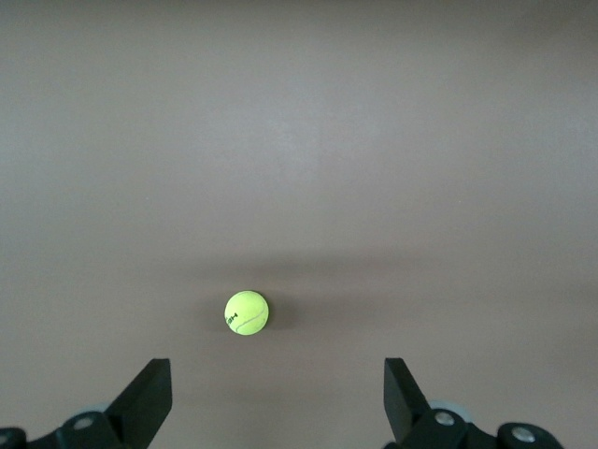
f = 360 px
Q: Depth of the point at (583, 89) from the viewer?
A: I'd say 55 centimeters.
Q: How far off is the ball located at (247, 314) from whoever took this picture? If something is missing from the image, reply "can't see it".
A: Looks like 54 centimeters.
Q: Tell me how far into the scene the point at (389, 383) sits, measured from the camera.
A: That's 14 centimeters.
